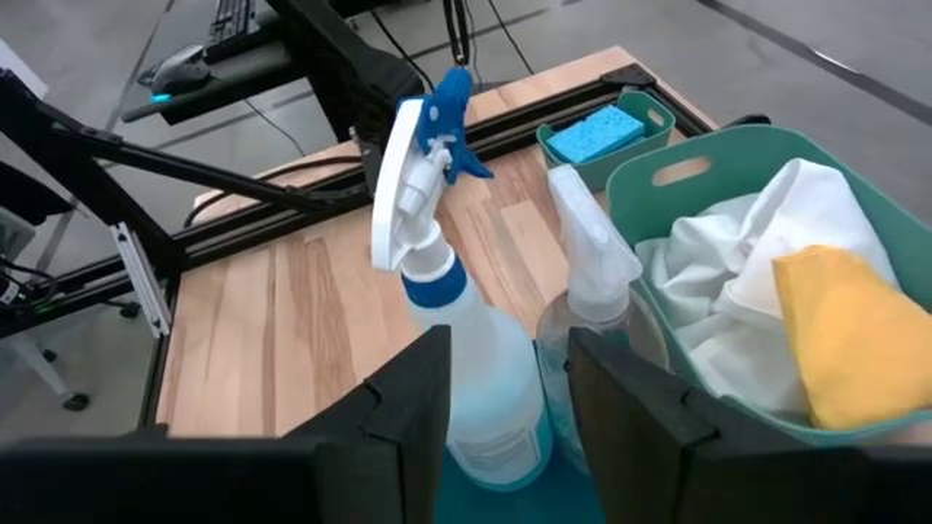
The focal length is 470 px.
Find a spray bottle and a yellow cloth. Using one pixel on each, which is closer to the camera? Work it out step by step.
Spray bottle: pixel (600, 304), depth ~ 24.7 cm
Yellow cloth: pixel (859, 329), depth ~ 33.1 cm
Compare the depths: 24.7 < 33.1
Closer to the camera: spray bottle
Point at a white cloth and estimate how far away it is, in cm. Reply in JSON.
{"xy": [707, 264], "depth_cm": 41.2}
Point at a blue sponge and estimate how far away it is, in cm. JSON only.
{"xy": [597, 136], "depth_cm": 58.8}
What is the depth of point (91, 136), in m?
0.52
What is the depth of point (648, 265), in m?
0.47
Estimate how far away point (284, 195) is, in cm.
63.9
